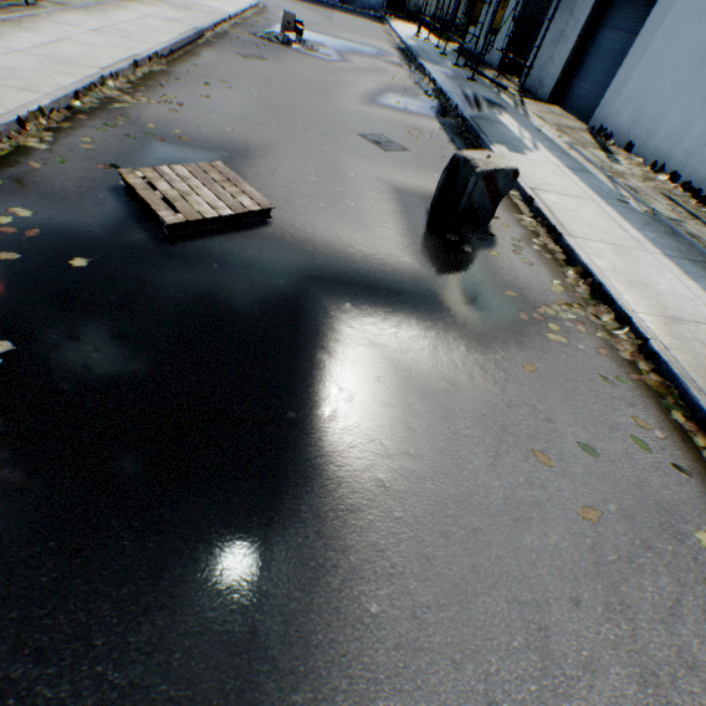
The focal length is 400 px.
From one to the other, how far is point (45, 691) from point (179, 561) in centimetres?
66

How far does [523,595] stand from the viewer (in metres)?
2.33

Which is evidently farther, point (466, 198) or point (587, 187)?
point (587, 187)

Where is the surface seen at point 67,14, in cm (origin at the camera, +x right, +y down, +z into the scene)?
(-692, -820, 961)

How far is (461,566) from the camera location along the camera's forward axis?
7.79 feet

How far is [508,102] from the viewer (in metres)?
13.9

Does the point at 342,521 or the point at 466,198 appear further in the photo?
the point at 466,198

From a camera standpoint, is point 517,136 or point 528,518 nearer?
point 528,518

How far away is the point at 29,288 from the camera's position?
3.21 meters

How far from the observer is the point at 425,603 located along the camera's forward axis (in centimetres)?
218

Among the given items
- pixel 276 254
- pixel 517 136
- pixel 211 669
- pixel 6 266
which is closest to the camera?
pixel 211 669

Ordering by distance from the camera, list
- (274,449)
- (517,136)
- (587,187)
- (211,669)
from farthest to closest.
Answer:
(517,136)
(587,187)
(274,449)
(211,669)

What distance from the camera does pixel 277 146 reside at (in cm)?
677

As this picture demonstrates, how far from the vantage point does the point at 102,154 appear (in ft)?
17.0

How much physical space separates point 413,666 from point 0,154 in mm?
6489

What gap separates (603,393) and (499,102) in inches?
522

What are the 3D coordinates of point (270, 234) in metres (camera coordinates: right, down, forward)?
(-0.97, -1.38, 4.64)

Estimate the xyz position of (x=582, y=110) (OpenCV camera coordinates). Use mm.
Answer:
(7924, -8404, 14045)

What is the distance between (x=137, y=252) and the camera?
12.7ft

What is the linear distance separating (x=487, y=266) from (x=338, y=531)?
4.05 metres

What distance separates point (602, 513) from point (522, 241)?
4.34 meters

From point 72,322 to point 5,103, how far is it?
4.43 meters

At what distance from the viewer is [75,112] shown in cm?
598
